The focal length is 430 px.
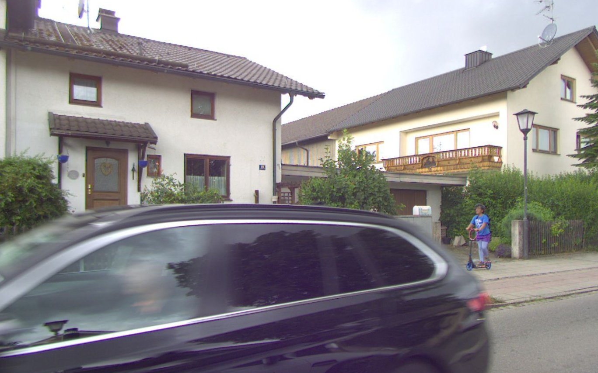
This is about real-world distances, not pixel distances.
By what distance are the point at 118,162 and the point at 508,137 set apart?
58.5 feet

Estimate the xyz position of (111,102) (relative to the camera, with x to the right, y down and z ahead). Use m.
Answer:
(-4.92, -2.11, 10.97)

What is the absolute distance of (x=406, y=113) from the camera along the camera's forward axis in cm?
2585

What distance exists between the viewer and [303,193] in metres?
10.1

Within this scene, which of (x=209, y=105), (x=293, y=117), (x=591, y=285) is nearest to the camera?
(x=591, y=285)

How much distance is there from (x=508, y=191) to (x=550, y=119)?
337 inches

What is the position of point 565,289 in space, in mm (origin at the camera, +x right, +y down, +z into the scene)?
(4946, 1869, 8459)

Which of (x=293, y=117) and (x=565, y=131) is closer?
(x=565, y=131)

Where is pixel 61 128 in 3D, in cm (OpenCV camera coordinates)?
(-542, -129, 946)

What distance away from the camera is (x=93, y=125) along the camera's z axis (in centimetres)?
1000

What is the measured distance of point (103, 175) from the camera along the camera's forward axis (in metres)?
11.0

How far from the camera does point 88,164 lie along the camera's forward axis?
1071 cm

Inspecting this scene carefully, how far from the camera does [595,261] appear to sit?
1249cm

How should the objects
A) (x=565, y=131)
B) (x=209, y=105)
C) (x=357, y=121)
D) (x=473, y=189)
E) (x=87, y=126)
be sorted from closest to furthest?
(x=87, y=126) → (x=209, y=105) → (x=473, y=189) → (x=565, y=131) → (x=357, y=121)

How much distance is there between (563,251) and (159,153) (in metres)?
12.8

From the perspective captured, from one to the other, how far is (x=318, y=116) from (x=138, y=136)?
27.8 m

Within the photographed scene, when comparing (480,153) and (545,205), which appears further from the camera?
(480,153)

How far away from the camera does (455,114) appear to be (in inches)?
912

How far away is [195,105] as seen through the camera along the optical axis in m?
12.5

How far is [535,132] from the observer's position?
2368cm

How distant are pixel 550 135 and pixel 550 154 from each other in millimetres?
1076

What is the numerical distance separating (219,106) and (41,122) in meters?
4.80

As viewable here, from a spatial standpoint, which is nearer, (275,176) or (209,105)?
(209,105)
